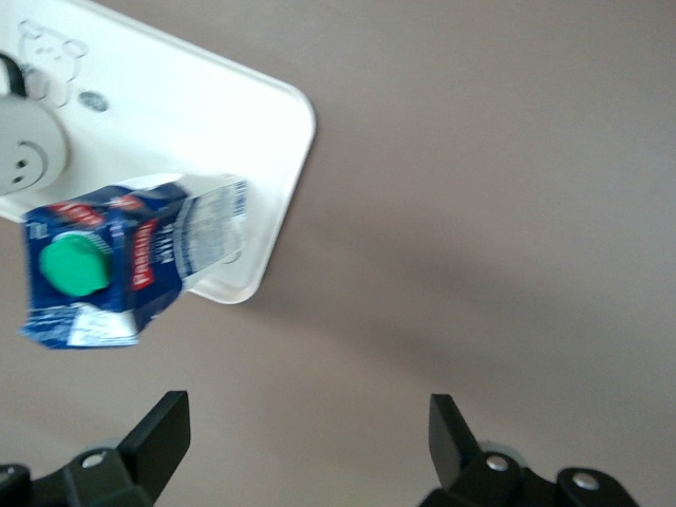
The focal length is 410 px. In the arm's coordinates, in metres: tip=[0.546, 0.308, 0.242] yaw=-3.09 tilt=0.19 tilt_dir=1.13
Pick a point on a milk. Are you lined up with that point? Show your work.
Milk: pixel (127, 262)
Going straight down, the gripper lands at: (350, 245)
Offset right in the picture ~ -0.110 m
Offset up in the picture ~ 0.039 m (measured in the arm's xy plane; from this camera angle, the point appears below the landing spot)
Picture right, in the arm's axes = (cos(yaw), sin(yaw)) = (cos(-3.09), sin(-3.09)) = (-0.999, -0.052)
Picture up, in the arm's axes = (-sin(yaw), cos(yaw)) = (0.052, -0.999)
Move = offset right * picture right + offset up * picture up = -0.110 * (-0.999, -0.052) + 0.039 * (0.052, -0.999) = (0.112, -0.033) m
New position = tip + move = (0.546, 0.308) + (0.112, -0.033) = (0.658, 0.275) m
Length of the move = sqrt(0.112**2 + (-0.033)**2) = 0.117 m
Lined up (within 0.02 m)? 0.117 >= 0.02, so no
